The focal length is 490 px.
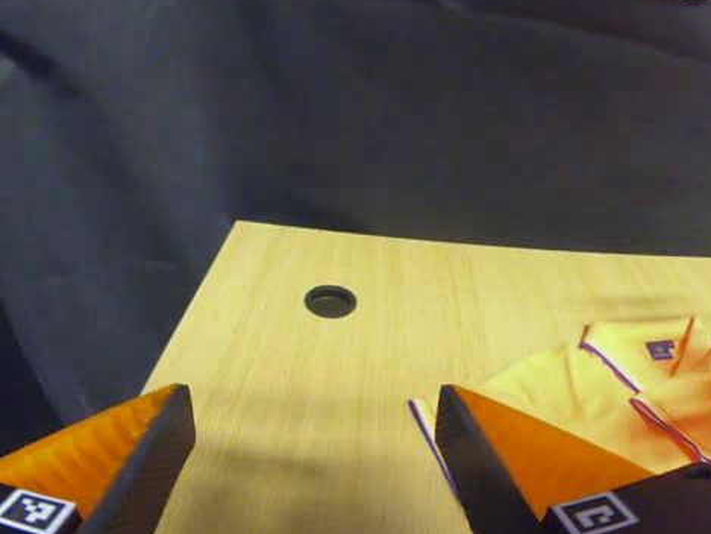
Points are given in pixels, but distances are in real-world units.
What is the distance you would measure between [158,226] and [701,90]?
2.264 ft

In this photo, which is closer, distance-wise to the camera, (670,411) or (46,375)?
(670,411)

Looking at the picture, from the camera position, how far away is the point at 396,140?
1.707ft

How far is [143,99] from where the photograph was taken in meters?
0.456

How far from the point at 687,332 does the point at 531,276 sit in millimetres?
222

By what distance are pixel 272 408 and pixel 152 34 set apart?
43.5cm

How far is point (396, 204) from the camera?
0.579 m

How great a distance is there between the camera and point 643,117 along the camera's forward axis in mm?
473

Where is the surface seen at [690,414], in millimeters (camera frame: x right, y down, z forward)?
(329, 182, 376)

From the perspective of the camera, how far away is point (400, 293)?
21.55 inches

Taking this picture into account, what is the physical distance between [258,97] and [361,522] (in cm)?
46.9

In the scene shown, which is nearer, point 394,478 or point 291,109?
point 394,478

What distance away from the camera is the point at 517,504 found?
0.091 m

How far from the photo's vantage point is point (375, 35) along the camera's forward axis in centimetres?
43.9

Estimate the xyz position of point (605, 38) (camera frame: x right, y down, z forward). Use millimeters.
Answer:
(275, -258, 412)

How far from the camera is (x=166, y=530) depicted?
28.9 centimetres

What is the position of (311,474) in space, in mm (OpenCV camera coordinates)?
(-31, 189, 353)

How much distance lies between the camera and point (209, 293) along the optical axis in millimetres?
517

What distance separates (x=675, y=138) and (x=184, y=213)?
2.019 ft

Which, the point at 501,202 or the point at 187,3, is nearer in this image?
the point at 187,3

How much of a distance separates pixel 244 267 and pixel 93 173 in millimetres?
219
